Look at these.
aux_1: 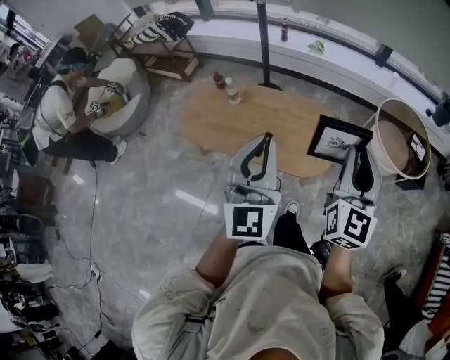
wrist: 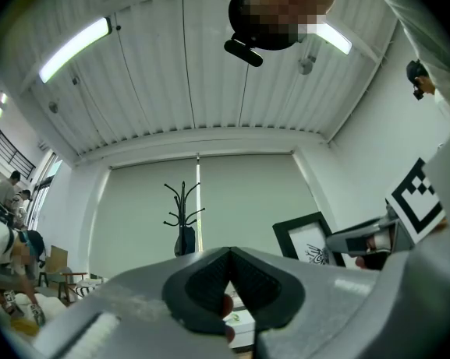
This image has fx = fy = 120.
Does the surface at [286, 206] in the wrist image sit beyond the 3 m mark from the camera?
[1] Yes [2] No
[2]

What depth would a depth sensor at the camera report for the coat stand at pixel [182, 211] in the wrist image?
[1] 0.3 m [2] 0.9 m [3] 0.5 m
[2]

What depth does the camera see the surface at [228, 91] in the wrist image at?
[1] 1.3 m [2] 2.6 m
[1]

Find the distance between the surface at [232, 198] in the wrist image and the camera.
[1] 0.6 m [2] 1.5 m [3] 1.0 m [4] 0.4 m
[2]

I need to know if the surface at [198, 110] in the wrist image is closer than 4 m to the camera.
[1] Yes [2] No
[1]

